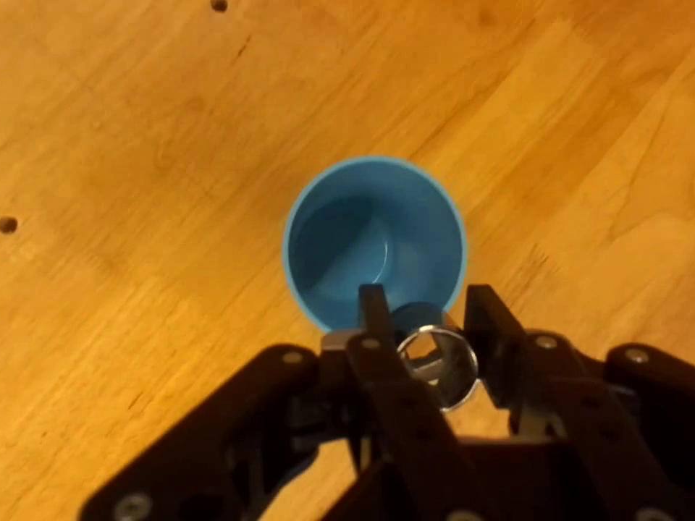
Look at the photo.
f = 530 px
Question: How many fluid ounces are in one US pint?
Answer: 16 fluid ounces

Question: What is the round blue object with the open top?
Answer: It is a cup, seen from above.

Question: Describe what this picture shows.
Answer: A black gripper holds a shiny, round-rimmed object beside an open blue cup on a wooden surface.

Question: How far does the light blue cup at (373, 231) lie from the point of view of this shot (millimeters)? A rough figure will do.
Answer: 285 mm.

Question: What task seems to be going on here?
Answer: Moving a held object near a cup, perhaps to put it in

